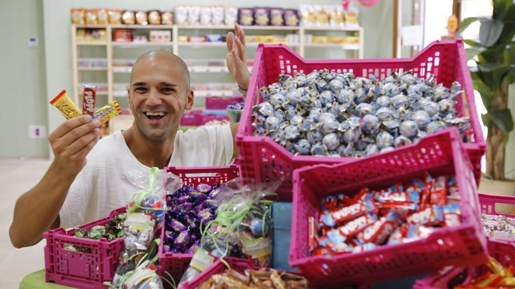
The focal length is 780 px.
> In three-dimensional space, how far apart are the smiling man near 126,150 and the pile of wrapped candy near 354,113? Tell me briefly.
~0.66 m
> Which is further off, the smiling man or the yellow candy wrapper near 65,105? Tell me briefly.
The smiling man is deeper.
> Need to know the nearer one: the pile of wrapped candy near 354,113 or the man's white t-shirt. Tell me briefly.
Closer: the pile of wrapped candy
> How far into the scene is the point at 365,97, counting from the camera? Tell me briefly.
That's 1.49 m.
> depth from camera for the point at 320,200
Tell me briefly.
Close to 1.41 m.
> How long would a straight line from the man's white t-shirt near 121,161 to the yellow candy wrapper near 65,105 be? Tell me briefly.
roughly 0.36 m
> Judge whether the point at 75,143 lies more than 3 m away from the camera. Write 1 for yes and 0 for no.
0
> Estimate how far from the lens the point at 318,213 is. Tell me briefly.
1.39 m or so.
